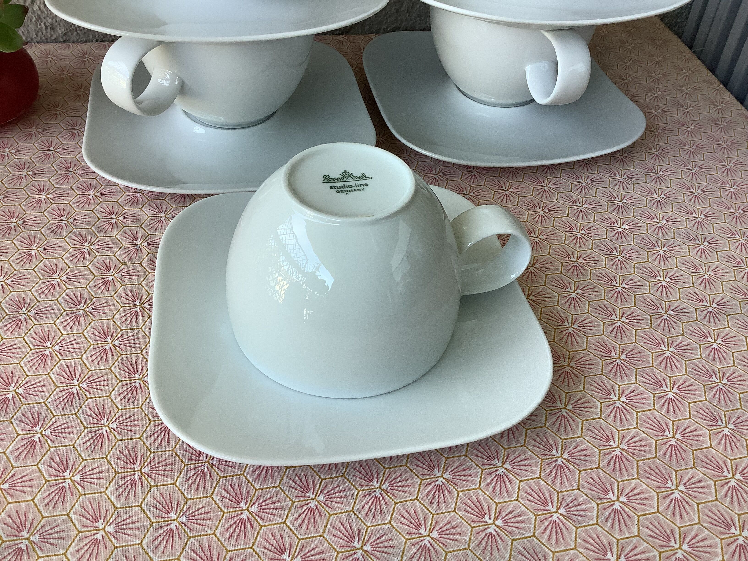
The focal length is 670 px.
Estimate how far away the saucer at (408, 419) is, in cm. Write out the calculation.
Opposite edges: (155, 270), (543, 399)
Actual size ≈ 16.3 cm
Size in the image = √((543 - 155)² + (399 - 270)²) = 409 px
Depth = focal length × actual size / size in the image = 670 × 16.3 / 409 = 26.7 cm
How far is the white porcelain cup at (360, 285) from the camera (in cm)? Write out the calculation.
Opposite edges: (226, 267), (526, 265)
Actual size ≈ 11.1 cm
Size in the image = √((526 - 226)² + (267 - 265)²) = 300 px
Depth = focal length × actual size / size in the image = 670 × 11.1 / 300 = 24.8 cm
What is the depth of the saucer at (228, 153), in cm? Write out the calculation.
Opposite edges: (82, 139), (366, 107)
Actual size ≈ 15.4 cm
Size in the image = √((366 - 82)² + (139 - 107)²) = 286 px
Depth = focal length × actual size / size in the image = 670 × 15.4 / 286 = 36.1 cm
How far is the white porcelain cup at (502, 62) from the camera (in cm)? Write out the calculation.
Opposite edges: (437, 51), (560, 74)
Actual size ≈ 6.8 cm
Size in the image = √((560 - 437)² + (74 - 51)²) = 125 px
Depth = focal length × actual size / size in the image = 670 × 6.8 / 125 = 36.4 cm
